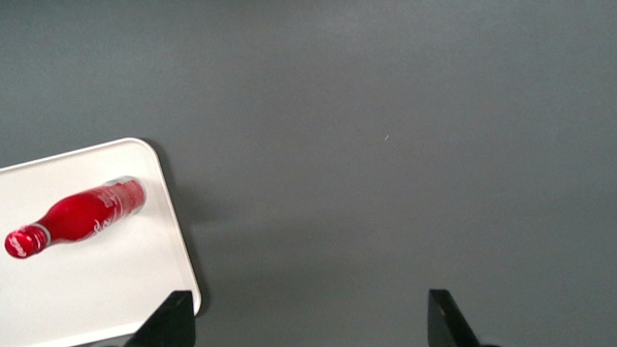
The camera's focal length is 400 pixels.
Distance the end effector must still advance to draw level with the bottle at 87,212? Tell me briefly.
Answer: Approx. 268 millimeters.
My fingers vs the bottle at 87,212: how far apart, left to right? Tell me briefly.
Answer: Just about 257 millimeters left.
